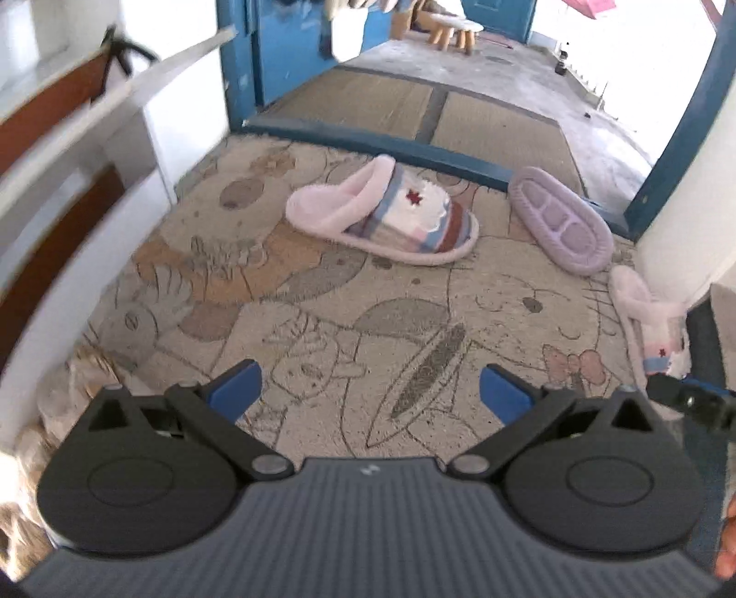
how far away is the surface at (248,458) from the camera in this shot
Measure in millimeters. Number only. 62
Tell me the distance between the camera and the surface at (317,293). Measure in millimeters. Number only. 428
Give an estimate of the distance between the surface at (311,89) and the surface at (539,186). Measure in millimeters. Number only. 739
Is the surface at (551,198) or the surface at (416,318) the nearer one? surface at (416,318)
